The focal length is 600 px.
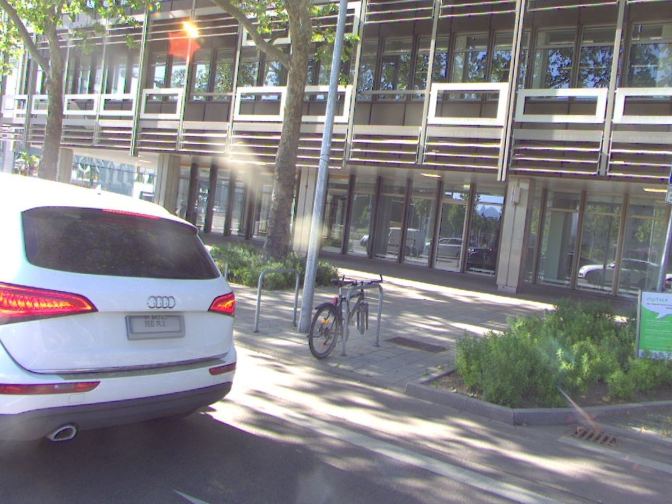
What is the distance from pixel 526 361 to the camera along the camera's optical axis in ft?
20.1

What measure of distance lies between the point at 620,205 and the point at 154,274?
18.8 metres

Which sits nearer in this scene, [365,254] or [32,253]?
[32,253]

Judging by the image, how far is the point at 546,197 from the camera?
18979mm

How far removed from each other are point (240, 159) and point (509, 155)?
10.6 metres

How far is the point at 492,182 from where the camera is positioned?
62.7 ft

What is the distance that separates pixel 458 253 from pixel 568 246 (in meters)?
4.38

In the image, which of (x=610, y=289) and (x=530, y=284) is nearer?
(x=530, y=284)

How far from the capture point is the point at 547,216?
1938 cm

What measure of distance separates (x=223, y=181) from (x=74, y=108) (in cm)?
760

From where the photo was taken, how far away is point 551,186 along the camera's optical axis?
1829 centimetres

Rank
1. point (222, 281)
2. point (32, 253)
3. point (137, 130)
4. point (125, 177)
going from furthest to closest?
point (125, 177) > point (137, 130) > point (222, 281) > point (32, 253)

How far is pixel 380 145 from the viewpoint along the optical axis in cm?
1889

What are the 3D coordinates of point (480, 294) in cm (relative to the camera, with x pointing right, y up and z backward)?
(387, -109, -1582)

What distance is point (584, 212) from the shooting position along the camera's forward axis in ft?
60.3

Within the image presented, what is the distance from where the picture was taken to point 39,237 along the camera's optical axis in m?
3.36

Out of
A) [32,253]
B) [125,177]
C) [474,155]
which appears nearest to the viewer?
[32,253]

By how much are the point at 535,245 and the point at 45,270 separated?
17748 millimetres

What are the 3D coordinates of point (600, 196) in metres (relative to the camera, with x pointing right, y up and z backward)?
(8.54, 1.72, -18.81)

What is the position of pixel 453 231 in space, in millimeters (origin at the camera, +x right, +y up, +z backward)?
(4483, 736, -22493)

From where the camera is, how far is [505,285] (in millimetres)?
16919

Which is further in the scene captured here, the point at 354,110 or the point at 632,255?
the point at 632,255

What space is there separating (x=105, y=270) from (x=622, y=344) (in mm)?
8932
